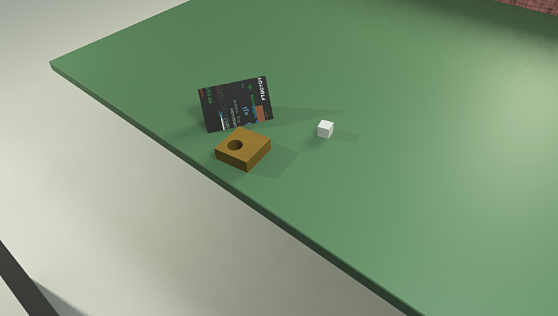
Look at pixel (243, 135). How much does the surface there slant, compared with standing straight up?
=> 90°
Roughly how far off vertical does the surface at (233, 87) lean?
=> 31°
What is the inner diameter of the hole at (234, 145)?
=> 3.3 centimeters
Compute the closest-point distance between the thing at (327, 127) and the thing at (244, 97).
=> 11.4 centimeters
